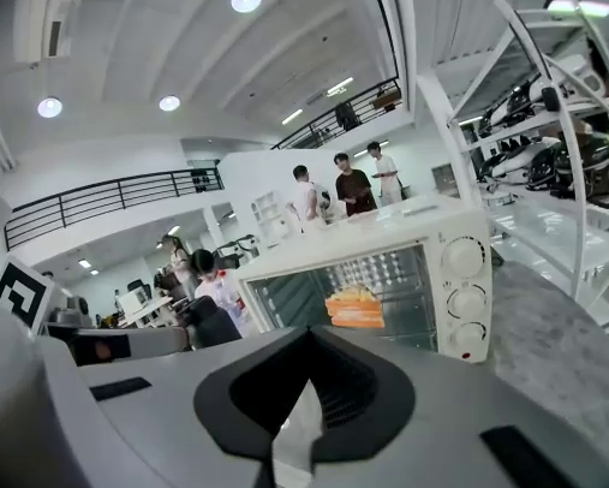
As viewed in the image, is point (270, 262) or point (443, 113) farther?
point (443, 113)

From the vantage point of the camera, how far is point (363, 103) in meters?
3.987

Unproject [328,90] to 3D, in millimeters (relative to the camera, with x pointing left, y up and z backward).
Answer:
(-670, 4505, -4250)

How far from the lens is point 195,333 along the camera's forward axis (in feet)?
1.334

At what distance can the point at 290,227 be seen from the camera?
3975 millimetres

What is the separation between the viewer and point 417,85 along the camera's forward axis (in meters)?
1.954

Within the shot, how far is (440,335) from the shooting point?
20.8cm

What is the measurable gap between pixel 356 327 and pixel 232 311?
555 millimetres

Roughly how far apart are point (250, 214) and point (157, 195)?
7.785ft

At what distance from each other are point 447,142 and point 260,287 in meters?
2.879

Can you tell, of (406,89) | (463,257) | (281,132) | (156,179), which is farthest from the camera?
(281,132)

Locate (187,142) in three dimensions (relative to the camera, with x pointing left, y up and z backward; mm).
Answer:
(3520, 2987, -4414)

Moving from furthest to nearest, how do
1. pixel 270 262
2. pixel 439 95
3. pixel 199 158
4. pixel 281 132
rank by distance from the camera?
1. pixel 281 132
2. pixel 199 158
3. pixel 439 95
4. pixel 270 262

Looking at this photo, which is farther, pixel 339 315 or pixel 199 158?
pixel 199 158

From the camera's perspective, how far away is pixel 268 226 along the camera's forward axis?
13.885ft

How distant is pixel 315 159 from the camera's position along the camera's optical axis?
355.5 cm

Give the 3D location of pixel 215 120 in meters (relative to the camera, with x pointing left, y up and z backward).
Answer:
(2.826, 3.814, -4.630)

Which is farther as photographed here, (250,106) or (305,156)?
(250,106)

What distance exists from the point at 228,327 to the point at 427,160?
17.710 feet

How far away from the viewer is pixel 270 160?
381.9cm

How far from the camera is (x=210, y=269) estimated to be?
1294 mm

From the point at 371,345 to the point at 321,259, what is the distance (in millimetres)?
174

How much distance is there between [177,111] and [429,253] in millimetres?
6423
